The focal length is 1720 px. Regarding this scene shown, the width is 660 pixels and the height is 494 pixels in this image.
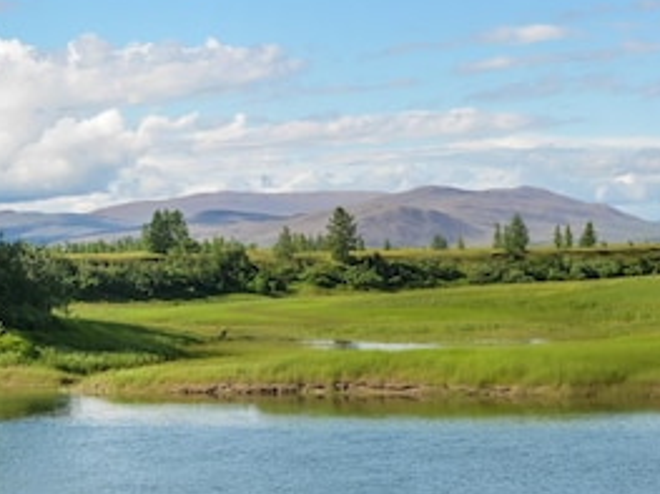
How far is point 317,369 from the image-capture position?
77328 mm

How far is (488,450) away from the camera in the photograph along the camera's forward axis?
56.0 m

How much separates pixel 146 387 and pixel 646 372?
23090mm

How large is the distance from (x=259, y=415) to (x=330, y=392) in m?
8.02

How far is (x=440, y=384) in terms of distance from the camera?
75.2 metres

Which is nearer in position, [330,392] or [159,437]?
[159,437]

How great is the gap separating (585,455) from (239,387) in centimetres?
2629

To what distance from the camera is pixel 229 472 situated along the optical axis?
175 ft

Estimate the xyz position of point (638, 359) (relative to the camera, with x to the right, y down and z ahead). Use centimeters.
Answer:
(1354, 497, 7462)

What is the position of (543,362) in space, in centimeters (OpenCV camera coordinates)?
(938, 509, 7513)

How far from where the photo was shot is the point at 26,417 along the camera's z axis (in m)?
69.4

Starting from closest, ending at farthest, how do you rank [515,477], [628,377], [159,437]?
[515,477], [159,437], [628,377]

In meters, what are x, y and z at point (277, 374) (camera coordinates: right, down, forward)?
(-2.35, 5.75, 77.69)

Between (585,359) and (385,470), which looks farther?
(585,359)

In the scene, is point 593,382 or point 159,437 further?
point 593,382

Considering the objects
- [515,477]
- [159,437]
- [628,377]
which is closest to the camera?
[515,477]

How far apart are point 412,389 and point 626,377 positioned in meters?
9.32

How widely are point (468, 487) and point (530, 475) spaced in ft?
8.94

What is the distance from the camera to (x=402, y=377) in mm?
75780

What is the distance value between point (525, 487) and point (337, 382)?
27759 mm

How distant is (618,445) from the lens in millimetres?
56439

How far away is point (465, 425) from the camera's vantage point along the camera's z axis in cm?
6271

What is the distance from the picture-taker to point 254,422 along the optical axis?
65426 mm
